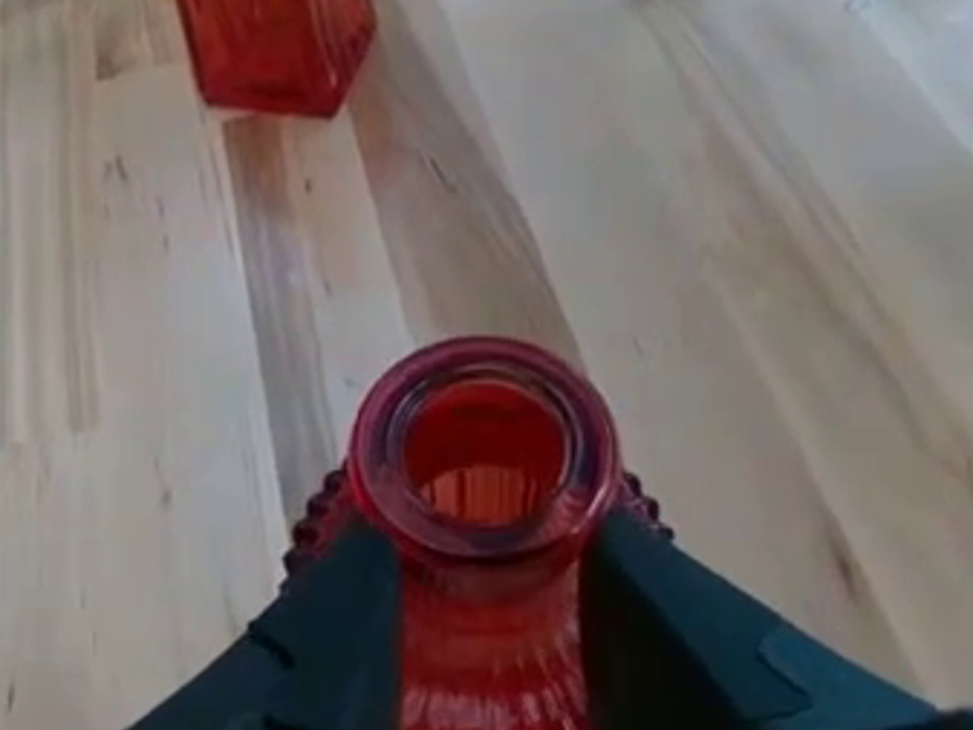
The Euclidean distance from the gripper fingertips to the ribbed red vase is 1.0 cm.
